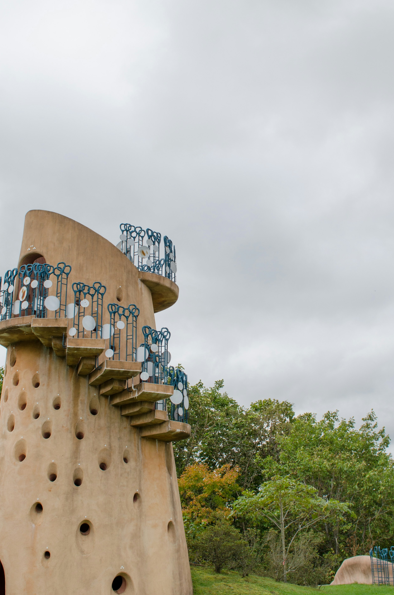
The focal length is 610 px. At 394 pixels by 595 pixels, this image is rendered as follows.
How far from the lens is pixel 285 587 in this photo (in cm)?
2144

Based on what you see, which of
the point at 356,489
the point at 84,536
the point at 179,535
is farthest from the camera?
the point at 356,489

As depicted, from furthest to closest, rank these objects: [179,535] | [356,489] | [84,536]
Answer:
1. [356,489]
2. [179,535]
3. [84,536]

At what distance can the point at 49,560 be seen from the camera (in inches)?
602

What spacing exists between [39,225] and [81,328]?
11.7ft

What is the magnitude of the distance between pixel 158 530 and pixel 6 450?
4727 mm

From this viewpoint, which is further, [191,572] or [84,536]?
[191,572]

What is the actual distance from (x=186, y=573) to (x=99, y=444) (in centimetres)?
516

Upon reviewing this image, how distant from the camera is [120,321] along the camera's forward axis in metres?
17.7

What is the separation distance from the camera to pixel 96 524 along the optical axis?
15.9 metres

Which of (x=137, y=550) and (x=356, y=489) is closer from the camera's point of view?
(x=137, y=550)

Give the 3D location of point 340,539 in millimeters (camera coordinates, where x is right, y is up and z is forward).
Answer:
(8878, -14950, 38470)

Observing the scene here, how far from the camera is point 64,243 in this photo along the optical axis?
59.2ft

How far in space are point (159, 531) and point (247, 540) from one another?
1291 cm

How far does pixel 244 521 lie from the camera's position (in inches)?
1580

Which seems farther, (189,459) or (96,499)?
(189,459)

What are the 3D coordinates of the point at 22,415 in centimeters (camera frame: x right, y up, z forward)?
(-470, -317, 1682)

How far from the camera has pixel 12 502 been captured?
52.4ft

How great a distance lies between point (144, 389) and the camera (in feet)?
53.6

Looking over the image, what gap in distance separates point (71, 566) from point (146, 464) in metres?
3.49

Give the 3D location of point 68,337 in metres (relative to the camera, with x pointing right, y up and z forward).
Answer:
(-3.30, -1.02, 15.97)

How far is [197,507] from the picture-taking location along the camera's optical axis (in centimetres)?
3205

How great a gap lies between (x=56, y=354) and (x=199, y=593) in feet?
28.0
